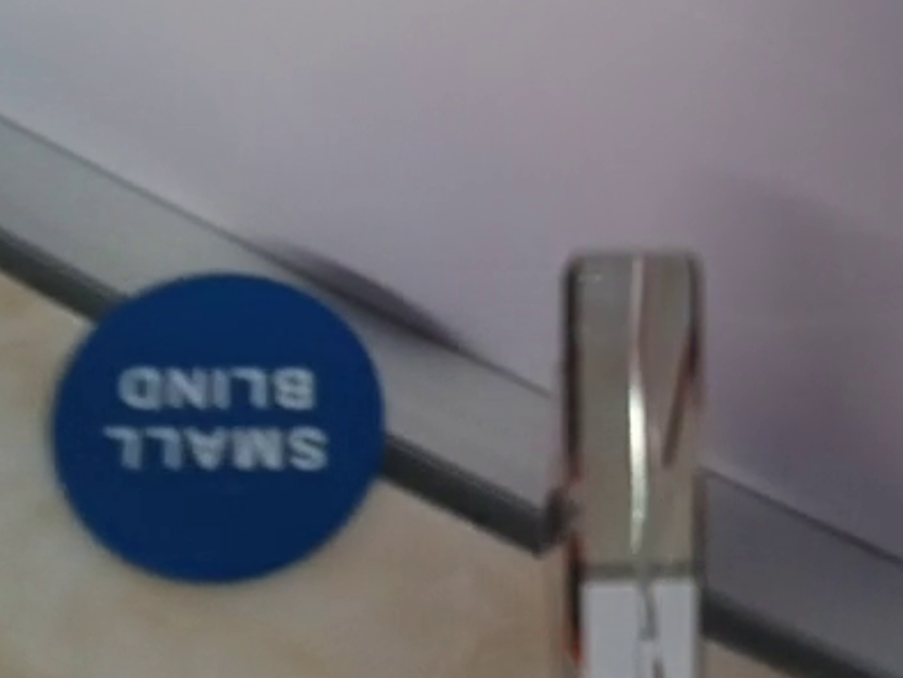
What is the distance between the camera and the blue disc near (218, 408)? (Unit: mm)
Around 165mm.
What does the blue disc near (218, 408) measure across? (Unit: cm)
4.8cm or so.
